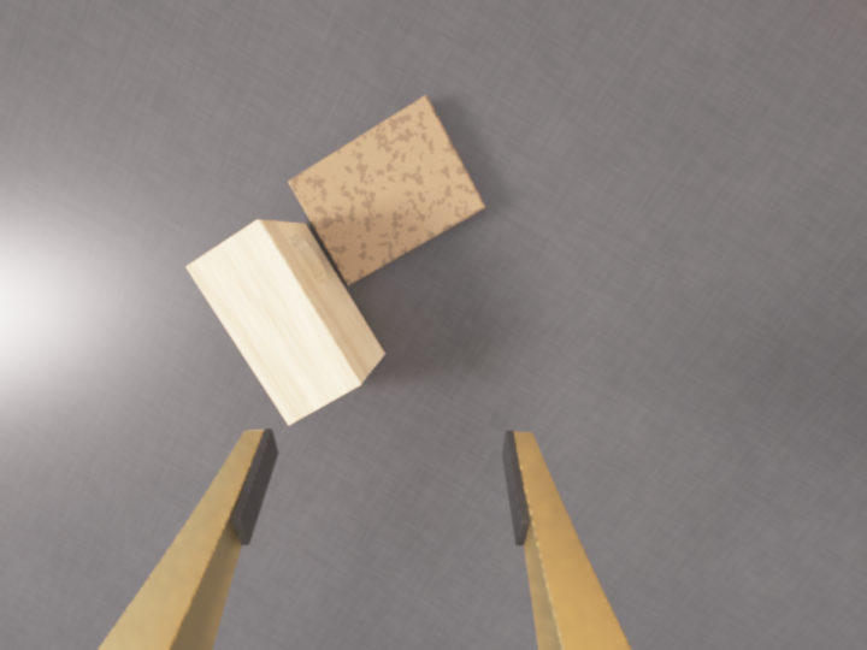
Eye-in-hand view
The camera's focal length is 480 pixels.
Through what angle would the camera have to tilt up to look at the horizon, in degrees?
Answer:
approx. 79°
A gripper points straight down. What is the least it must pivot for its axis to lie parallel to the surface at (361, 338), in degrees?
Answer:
approx. 0°
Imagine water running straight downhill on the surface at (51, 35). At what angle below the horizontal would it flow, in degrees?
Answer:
approx. 0°
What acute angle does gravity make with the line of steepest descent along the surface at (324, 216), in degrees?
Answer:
approx. 90°
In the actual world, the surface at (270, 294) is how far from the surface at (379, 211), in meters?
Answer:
approx. 0.06 meters
